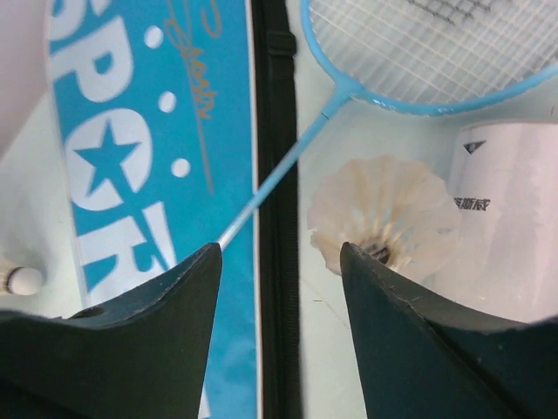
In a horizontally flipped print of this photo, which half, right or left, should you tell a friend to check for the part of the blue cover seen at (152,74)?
right
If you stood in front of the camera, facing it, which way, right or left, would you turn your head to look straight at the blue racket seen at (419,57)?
left
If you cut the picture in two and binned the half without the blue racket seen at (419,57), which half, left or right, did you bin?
left
